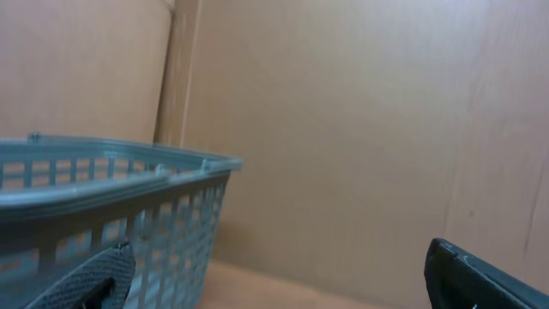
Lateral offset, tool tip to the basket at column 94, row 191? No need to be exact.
Left by 5 inches.
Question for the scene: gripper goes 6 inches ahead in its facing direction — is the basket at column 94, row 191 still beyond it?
No.
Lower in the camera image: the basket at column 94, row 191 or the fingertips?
The fingertips.
